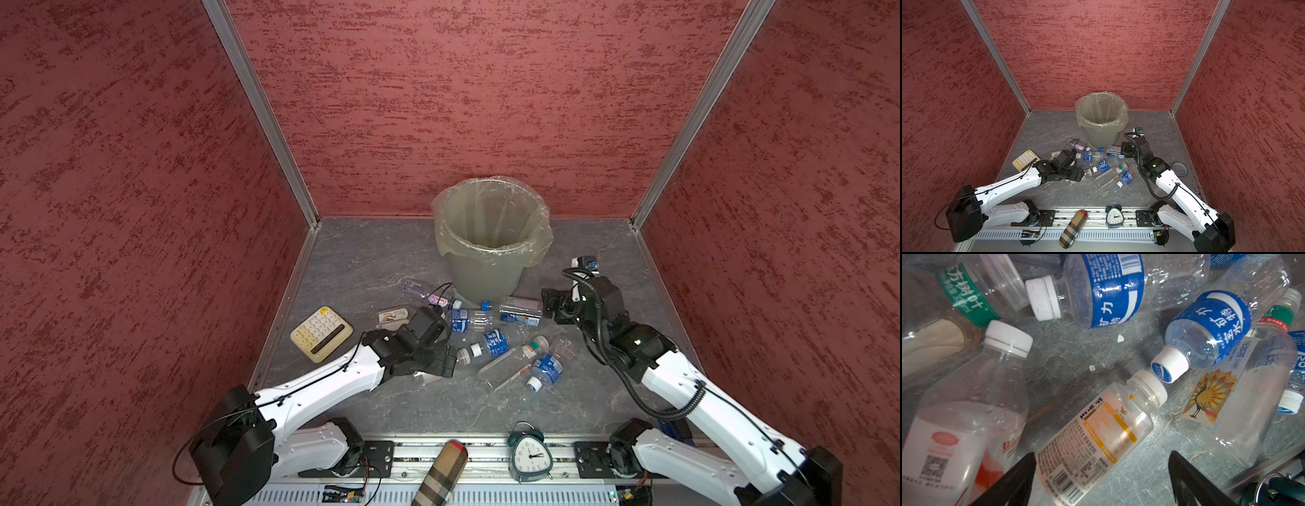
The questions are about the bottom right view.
How far am I from the beige-and-orange-labelled bottle at [1098, 428], measured at the fingertips, in cm? Digits only.
=> 2.5
